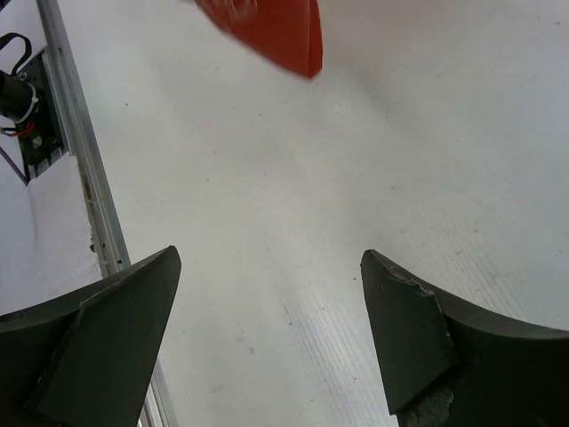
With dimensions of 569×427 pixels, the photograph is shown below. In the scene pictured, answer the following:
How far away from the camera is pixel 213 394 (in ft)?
1.106

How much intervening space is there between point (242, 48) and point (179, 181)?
0.178m

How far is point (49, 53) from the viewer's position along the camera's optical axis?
0.581m

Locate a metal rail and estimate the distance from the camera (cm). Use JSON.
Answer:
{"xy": [84, 168], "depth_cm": 49.0}

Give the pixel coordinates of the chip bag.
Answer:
(276,27)

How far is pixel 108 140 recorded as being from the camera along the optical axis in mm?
478

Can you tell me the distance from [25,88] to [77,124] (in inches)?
4.31

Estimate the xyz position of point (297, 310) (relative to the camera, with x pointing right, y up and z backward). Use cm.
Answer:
(1.2, -8.6, -32.4)

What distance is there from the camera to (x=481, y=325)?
71 millimetres

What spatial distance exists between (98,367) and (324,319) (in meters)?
0.247

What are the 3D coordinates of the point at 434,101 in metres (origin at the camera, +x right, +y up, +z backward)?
(0.137, 0.107, -0.317)

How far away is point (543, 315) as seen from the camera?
0.252 m

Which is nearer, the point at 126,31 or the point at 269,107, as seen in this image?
the point at 269,107

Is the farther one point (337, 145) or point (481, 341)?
point (337, 145)

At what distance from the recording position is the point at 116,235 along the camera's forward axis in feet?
1.440

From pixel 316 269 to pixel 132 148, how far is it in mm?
300

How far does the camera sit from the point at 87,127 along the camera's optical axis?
503mm

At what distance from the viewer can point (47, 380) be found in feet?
0.221

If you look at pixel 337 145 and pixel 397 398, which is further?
pixel 337 145
